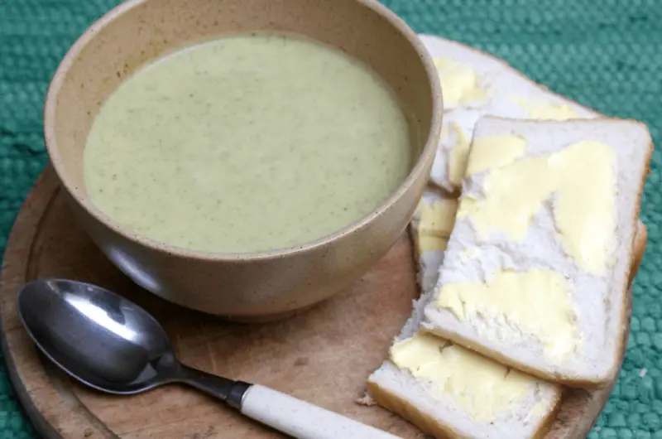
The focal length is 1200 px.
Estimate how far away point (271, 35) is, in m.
0.509
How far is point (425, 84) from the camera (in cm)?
45.9
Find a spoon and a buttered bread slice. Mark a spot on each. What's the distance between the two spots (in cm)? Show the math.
Spoon: at (151, 362), depth ≈ 45.2 cm
Buttered bread slice: at (544, 246), depth ≈ 47.4 cm
Difference across the image ≈ 15.8 cm
Depth difference = 47.4 - 45.2 = 2.2 cm
Distance = √(difference across the image² + depth difference²) = √(15.8² + 2.2²) = 16.0 cm
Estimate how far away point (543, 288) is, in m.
0.465
